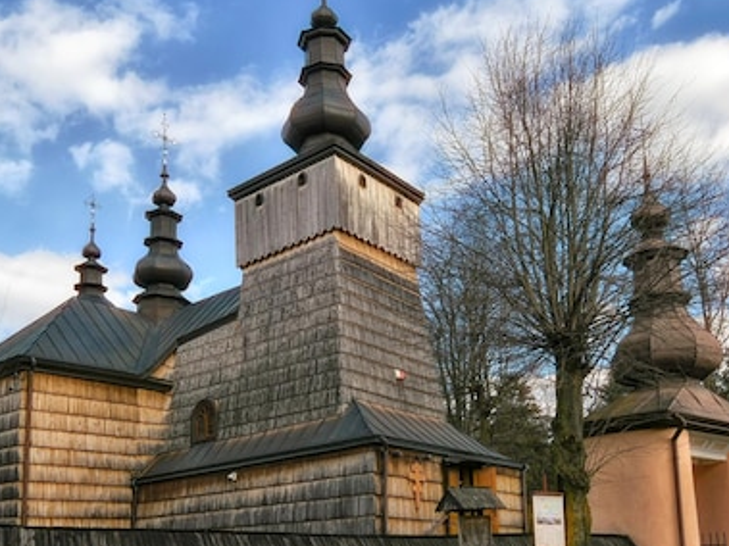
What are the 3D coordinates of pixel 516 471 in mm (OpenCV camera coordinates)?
(3204, 4226, 19582)

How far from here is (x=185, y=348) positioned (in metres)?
21.3

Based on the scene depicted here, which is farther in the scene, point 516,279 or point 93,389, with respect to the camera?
point 93,389

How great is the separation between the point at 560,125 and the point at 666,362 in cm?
668

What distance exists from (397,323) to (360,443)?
4638 mm

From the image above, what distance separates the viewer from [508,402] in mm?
28804

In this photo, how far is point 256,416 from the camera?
18782 mm

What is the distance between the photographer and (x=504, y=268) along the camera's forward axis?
14.1 m

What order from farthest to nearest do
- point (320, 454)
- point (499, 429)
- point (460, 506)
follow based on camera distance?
1. point (499, 429)
2. point (320, 454)
3. point (460, 506)

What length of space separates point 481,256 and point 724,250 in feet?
11.9

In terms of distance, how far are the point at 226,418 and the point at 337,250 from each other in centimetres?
434

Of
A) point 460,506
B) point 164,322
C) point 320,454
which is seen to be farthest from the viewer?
point 164,322

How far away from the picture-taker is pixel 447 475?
17813 millimetres

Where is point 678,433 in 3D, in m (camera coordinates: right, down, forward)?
(5.68, 2.93, 17.10)

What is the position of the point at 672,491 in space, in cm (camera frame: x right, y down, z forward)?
(557, 397, 1702)

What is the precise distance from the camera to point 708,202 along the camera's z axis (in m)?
14.0

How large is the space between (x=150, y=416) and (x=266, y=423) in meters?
3.70

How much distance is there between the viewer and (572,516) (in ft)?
43.9

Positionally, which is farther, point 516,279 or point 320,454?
point 320,454

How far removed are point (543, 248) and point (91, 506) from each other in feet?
36.6

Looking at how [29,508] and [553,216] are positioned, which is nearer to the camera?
[553,216]

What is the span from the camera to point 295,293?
1953 centimetres

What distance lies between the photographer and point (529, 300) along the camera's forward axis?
543 inches
